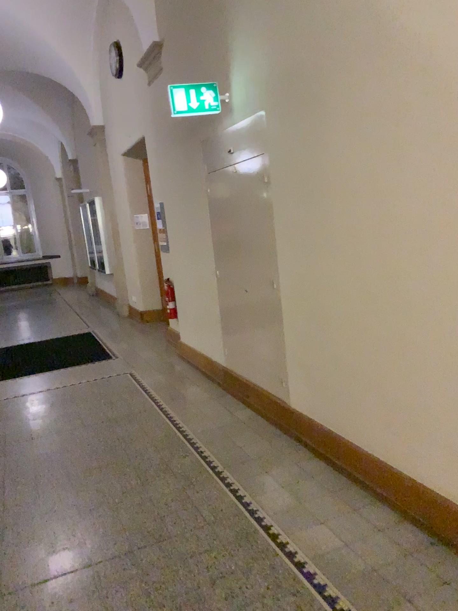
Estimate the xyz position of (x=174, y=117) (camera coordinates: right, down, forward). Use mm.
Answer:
(-399, -1347, 3752)

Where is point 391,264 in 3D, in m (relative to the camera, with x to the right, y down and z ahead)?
(0.76, -0.16, 2.37)

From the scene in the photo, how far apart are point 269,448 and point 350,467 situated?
2.19 feet

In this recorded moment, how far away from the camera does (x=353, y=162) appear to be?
250 cm

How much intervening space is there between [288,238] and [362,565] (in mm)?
1846

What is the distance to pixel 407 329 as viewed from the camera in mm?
2336

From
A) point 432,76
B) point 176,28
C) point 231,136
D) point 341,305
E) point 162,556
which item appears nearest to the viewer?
point 432,76

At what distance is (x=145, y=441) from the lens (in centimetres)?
372

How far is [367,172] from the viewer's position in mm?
2412

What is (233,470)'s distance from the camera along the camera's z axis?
3156 mm

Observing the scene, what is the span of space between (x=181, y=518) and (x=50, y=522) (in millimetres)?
737

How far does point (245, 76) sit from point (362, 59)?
1.26 m

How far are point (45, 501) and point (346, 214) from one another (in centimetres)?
240

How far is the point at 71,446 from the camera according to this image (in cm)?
377

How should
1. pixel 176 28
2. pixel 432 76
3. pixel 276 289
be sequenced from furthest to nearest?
pixel 176 28 > pixel 276 289 > pixel 432 76

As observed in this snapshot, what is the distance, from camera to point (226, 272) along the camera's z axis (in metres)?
4.26

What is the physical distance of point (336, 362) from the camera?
2947 mm

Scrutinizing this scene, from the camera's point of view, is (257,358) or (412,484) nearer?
(412,484)

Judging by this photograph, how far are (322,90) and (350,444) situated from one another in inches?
76.8

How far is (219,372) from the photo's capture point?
4727 millimetres

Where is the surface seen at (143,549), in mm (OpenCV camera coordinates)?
(-417, 1229, 2488)

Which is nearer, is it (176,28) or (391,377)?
(391,377)

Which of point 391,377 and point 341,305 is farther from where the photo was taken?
point 341,305
